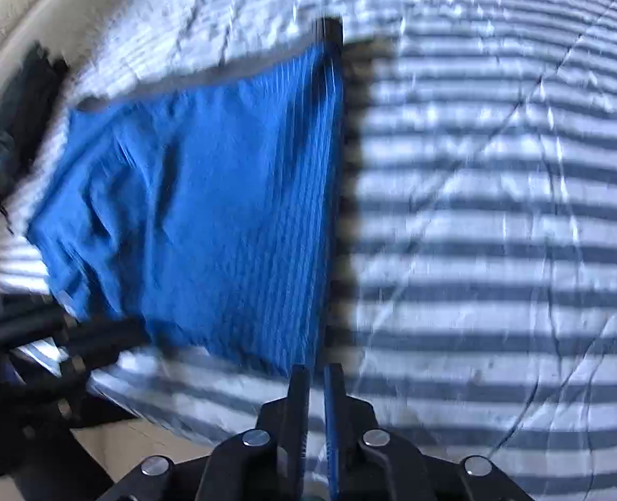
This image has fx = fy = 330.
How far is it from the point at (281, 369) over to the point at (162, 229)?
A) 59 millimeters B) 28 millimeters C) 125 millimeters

C

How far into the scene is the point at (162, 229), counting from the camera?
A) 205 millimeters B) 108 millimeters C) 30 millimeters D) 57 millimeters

A

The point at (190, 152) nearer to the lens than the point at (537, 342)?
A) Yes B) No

B

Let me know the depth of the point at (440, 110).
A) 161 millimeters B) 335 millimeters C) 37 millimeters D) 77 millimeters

A

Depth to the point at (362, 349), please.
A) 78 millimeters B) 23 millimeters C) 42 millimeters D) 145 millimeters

D

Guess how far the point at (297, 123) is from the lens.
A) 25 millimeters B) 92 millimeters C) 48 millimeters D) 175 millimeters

D

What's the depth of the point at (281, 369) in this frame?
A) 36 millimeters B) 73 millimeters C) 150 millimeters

C

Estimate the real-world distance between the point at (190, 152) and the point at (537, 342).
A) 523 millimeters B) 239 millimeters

B

